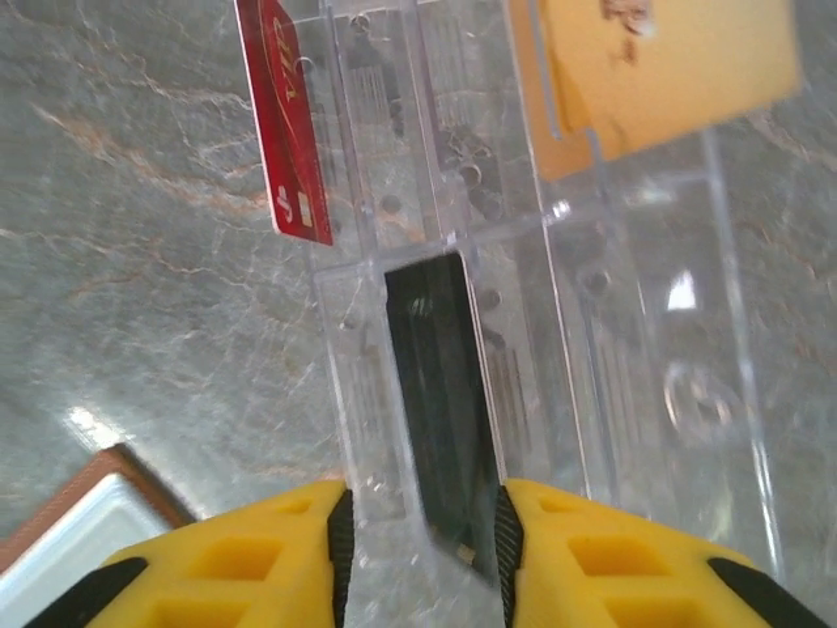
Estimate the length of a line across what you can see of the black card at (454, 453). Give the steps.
True size ~ 8.7 cm
Opposite edges: (420, 261), (476, 571)
Size in the image = sqrt((476 - 420)**2 + (571 - 261)**2) = 315 px
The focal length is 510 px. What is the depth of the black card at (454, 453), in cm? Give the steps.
Distance = focal length * true size / size in the image = 510 * 8.7 / 315 = 14.1 cm
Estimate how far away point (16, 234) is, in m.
0.198
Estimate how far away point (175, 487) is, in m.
0.200
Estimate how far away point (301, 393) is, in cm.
19.8
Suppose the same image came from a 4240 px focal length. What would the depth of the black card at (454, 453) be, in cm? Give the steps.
Distance = focal length * true size / size in the image = 4240 * 8.7 / 315 = 117.1 cm
